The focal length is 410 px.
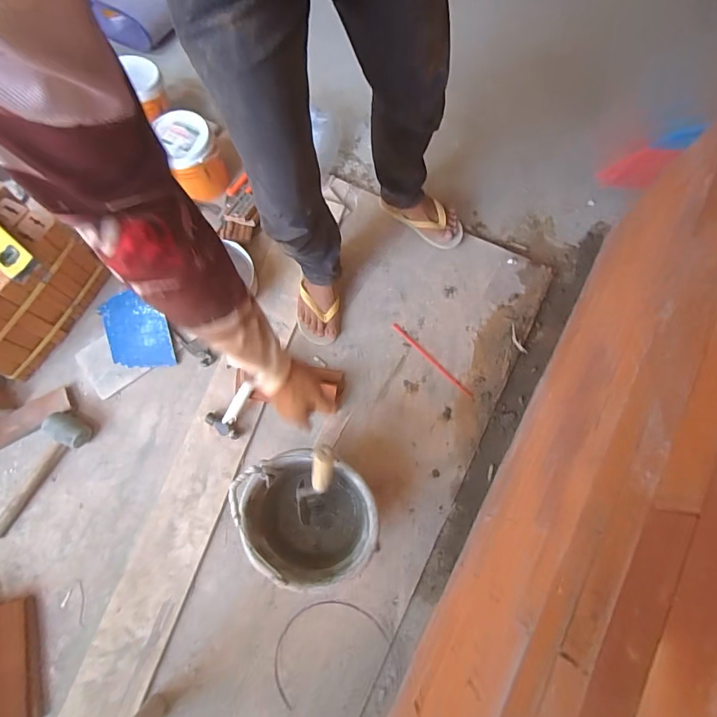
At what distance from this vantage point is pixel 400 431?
3.206 ft

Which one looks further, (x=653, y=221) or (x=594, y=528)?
(x=653, y=221)

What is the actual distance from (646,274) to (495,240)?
445 millimetres

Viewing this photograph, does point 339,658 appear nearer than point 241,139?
No

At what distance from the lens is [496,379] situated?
39.85 inches

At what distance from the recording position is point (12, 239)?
83.5 centimetres

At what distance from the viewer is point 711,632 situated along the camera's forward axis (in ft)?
0.935

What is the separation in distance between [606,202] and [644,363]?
2.623 feet

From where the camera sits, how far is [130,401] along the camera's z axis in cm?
100.3

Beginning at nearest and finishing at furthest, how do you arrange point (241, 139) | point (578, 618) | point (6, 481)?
point (578, 618), point (241, 139), point (6, 481)

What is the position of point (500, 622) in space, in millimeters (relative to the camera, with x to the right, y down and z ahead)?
(197, 368, 577)

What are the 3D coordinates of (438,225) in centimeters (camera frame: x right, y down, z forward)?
(20.7, -34.6, 107.6)

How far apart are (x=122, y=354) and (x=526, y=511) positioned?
95.5 centimetres

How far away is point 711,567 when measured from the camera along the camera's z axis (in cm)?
31.1

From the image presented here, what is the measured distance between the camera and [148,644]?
84.6 cm

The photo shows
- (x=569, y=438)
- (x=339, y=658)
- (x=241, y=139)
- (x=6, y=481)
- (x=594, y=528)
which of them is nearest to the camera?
(x=594, y=528)

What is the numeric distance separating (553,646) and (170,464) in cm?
82.9

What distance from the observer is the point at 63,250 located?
921mm

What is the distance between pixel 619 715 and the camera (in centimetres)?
32.1

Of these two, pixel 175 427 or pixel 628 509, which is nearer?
pixel 628 509

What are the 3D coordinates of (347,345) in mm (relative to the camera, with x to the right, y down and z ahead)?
(-28, -33, 1047)

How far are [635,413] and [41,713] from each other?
3.919ft

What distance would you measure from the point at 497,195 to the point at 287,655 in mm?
1257
